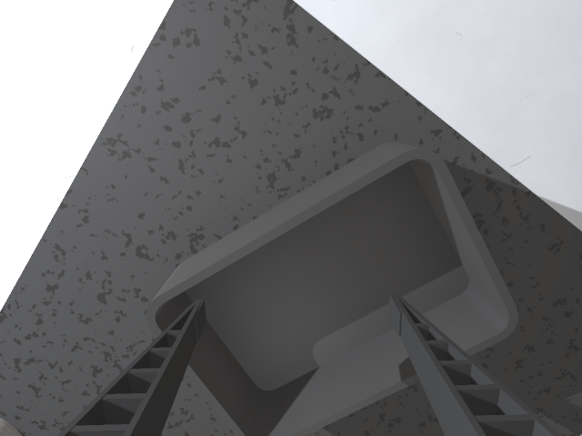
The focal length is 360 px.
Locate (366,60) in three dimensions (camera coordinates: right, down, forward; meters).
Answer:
(0.048, -0.099, 0.229)

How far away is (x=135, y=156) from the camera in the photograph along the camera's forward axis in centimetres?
24.5

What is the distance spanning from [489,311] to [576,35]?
180 mm

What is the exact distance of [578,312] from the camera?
27.7 centimetres

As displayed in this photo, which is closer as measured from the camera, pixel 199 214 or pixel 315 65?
pixel 315 65

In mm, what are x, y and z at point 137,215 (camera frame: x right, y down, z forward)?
(-108, -2, 257)

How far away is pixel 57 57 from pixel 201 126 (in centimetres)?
9.7

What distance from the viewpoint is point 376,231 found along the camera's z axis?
10.09 inches

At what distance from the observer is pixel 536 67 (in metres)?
0.23

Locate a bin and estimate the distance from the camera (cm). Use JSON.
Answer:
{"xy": [332, 292], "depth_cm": 26.9}

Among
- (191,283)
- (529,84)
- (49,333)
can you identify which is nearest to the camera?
(191,283)

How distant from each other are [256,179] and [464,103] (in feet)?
0.47

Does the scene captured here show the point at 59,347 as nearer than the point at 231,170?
No

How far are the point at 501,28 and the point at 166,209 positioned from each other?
0.24 m

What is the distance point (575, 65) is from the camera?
230 millimetres

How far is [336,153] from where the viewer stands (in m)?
0.24

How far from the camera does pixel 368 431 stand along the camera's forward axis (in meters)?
0.31

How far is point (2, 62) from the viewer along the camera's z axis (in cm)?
23.0
